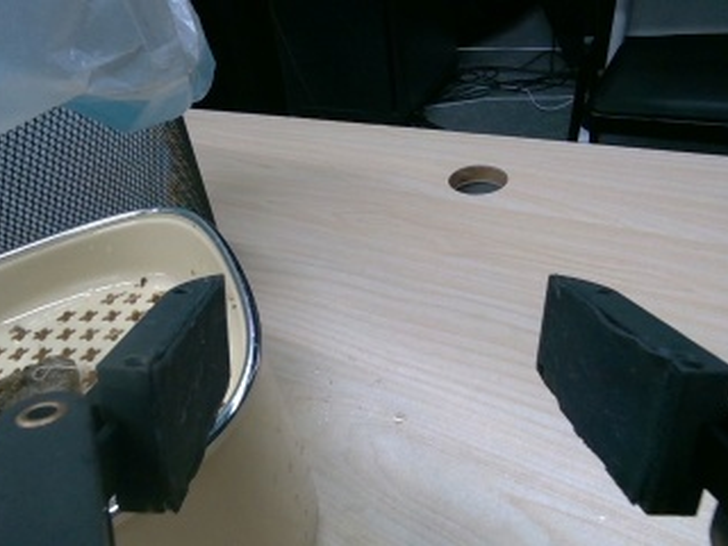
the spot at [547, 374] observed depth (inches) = 3.9
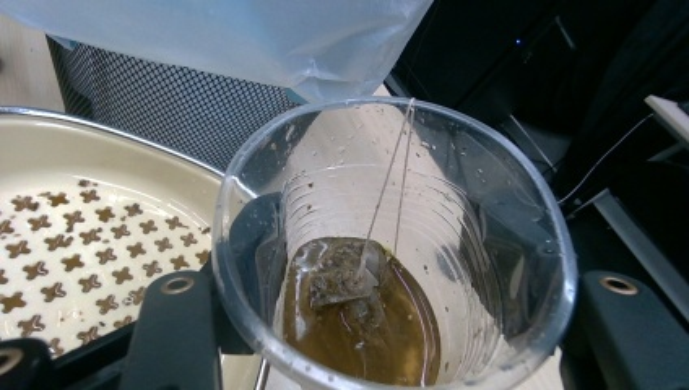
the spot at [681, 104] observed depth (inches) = 50.6
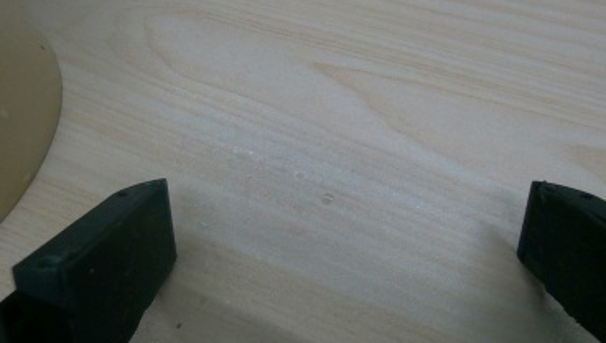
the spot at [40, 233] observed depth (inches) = 4.0
